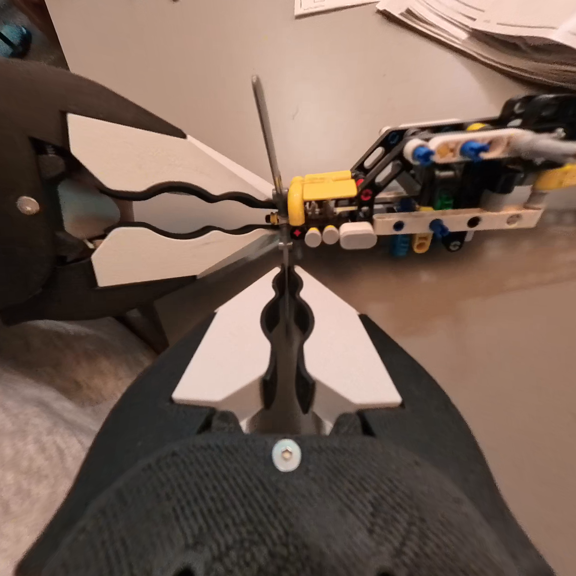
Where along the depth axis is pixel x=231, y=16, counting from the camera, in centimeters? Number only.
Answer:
19.8
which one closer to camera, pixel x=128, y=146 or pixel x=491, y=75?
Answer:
pixel x=128, y=146
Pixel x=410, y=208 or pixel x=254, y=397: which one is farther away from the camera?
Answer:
pixel x=410, y=208
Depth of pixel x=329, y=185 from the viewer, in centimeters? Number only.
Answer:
11.6
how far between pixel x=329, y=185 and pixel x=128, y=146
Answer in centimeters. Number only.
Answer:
8.7
